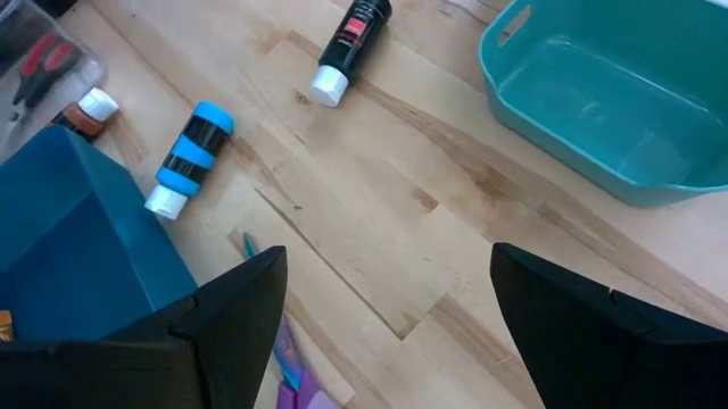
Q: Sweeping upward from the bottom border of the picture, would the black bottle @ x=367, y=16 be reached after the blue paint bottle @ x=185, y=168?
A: yes
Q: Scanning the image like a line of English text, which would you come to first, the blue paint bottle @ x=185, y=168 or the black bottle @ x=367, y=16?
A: the blue paint bottle
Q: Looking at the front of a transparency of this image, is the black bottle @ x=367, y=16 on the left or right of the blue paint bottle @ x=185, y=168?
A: right
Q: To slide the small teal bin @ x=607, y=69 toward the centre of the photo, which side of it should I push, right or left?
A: right
